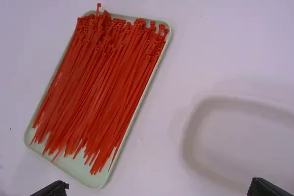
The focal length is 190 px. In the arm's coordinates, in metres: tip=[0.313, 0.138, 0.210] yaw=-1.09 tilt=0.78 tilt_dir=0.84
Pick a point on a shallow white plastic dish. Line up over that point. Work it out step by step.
Shallow white plastic dish: at (245, 142)
Spot straight below the gripper: (208, 177)
Offset right in the picture ≈ 0.063 m
Offset up in the picture ≈ 0.054 m
Picture right, in the arm's axes = (cos(yaw), sin(yaw)) = (cos(-1.09), sin(-1.09)) = (0.462, -0.887)
Picture up, in the arm's axes = (-sin(yaw), cos(yaw)) = (0.887, 0.462)
Move = offset right × picture right + offset up × picture up = 0.063 × (0.462, -0.887) + 0.054 × (0.887, 0.462) = (0.077, -0.031) m
New position = tip + move = (0.313, 0.138) + (0.077, -0.031) = (0.390, 0.107) m
Distance to move = √(0.077² + (-0.031)²) = 0.083 m
Lined up already (within 0.02 m)? 0.083 ≥ 0.02, so no
